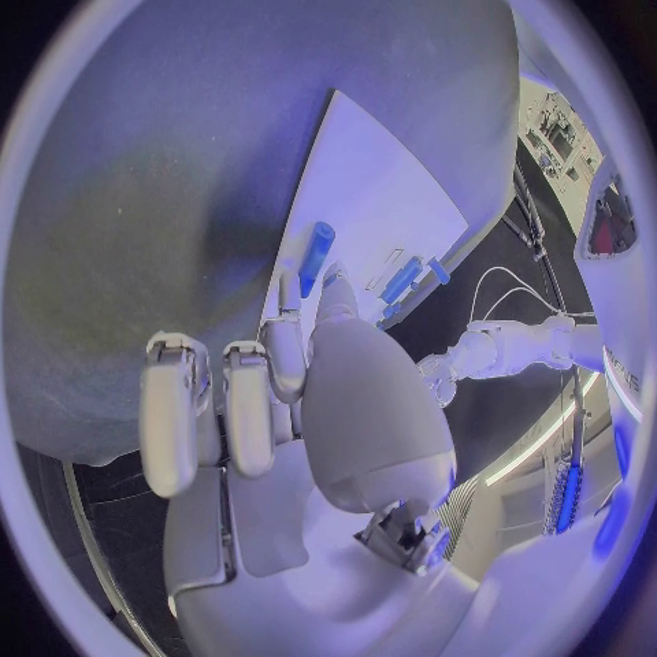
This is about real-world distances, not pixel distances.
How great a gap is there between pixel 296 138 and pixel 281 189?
0.88 inches

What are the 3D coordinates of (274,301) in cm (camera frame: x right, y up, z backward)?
(-3.9, 1.8, -15.0)

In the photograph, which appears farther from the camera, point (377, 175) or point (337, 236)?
point (337, 236)

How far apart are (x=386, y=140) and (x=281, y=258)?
8.8cm

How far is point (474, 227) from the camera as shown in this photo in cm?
32.1

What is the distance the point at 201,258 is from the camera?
0.083 meters

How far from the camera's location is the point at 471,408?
85.4cm

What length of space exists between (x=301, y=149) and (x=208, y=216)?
4.9 cm

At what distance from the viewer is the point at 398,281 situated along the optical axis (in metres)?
0.204

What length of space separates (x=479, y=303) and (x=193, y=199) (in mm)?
866

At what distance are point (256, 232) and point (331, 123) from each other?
2.32 inches

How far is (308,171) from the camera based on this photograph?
7.9cm

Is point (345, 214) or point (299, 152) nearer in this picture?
point (299, 152)

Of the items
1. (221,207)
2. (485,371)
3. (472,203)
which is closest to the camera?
(221,207)

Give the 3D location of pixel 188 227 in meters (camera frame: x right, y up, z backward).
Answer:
(-0.060, 0.036, -0.066)

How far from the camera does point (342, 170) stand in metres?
0.086

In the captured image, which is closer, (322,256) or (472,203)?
(322,256)

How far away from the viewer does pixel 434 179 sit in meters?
0.129

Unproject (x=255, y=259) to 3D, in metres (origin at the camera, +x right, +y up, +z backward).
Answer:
(-0.041, 0.034, -0.108)

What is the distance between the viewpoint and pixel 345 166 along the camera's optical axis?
85mm

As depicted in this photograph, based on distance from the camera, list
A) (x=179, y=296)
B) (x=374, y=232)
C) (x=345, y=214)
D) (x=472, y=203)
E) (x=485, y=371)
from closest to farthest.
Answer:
(x=179, y=296) < (x=345, y=214) < (x=374, y=232) < (x=472, y=203) < (x=485, y=371)

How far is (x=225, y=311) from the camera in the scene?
0.421 feet

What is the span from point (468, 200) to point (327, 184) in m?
0.254
